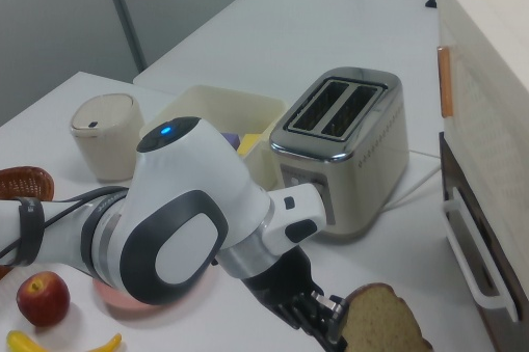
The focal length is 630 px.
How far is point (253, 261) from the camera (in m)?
0.650
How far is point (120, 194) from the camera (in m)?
0.660
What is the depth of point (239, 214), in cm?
63.3
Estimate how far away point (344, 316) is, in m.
0.703
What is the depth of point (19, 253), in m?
0.609
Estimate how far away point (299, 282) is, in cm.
68.3
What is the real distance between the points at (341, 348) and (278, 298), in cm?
13.0
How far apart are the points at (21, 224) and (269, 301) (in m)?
0.274
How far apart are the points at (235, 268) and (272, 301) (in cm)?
6.5
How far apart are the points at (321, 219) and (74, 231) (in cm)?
25.4
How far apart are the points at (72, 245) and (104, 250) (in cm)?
6.8
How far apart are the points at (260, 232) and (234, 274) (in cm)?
6.3
